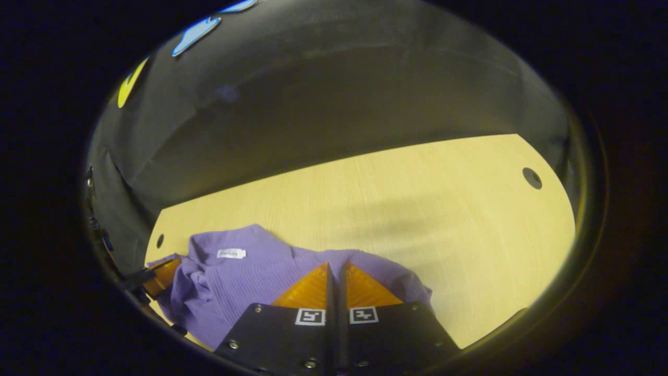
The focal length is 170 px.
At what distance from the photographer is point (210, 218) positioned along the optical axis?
0.266 meters

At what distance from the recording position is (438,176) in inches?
8.69

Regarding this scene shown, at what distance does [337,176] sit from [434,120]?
0.747ft

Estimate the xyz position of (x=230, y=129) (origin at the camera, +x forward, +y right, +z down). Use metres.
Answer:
(0.227, -0.177, -0.121)

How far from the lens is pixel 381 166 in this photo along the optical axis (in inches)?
10.50

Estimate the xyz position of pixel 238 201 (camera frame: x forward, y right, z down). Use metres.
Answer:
(0.282, -0.185, 0.021)

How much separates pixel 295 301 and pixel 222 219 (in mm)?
257

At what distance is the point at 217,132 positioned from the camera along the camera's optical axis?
223mm

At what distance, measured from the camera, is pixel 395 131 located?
276 millimetres

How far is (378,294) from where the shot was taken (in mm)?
87

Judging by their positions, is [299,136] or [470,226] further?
[299,136]

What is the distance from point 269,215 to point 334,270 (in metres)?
0.150

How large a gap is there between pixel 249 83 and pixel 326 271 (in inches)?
11.17

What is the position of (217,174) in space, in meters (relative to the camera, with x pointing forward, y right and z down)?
(0.298, -0.254, -0.045)

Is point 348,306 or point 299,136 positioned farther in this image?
point 299,136

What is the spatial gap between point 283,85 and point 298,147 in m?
0.130

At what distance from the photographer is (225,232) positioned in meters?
0.209

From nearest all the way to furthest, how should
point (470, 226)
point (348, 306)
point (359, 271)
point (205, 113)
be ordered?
point (348, 306) → point (359, 271) → point (470, 226) → point (205, 113)

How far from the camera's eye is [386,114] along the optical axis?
246 mm

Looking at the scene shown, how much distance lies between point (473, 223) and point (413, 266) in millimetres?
101

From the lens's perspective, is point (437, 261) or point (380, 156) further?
point (380, 156)

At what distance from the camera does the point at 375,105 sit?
233 mm

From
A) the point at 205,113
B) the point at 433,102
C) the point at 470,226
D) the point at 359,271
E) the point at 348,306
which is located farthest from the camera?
the point at 433,102
